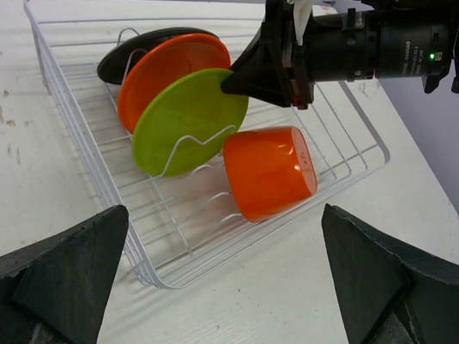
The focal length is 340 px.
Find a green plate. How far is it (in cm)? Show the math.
Pixel: (193, 107)
Edges: (134, 159), (230, 95)
Size in the image = √((230 − 134)² + (159 − 95)²) = 115 px
True size ≈ 12.6 cm
Depth = focal length × true size / size in the image = 340 × 12.6 / 115 = 37.3 cm
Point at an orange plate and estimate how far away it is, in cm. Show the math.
Pixel: (185, 54)
Edges: (117, 107), (218, 39)
Size in the image = √((218 − 117)² + (107 − 39)²) = 122 px
True size ≈ 13.0 cm
Depth = focal length × true size / size in the image = 340 × 13.0 / 122 = 36.2 cm
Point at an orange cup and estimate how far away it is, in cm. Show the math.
Pixel: (271, 174)
Edges: (259, 130), (281, 211)
Size in the image = √((281 − 259)² + (211 − 130)²) = 84 px
True size ≈ 9.3 cm
Depth = focal length × true size / size in the image = 340 × 9.3 / 84 = 37.6 cm
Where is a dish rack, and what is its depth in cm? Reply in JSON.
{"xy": [189, 229], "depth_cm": 41.0}
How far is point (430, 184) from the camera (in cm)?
75.9
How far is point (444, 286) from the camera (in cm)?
6.2
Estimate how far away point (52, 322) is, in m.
0.093
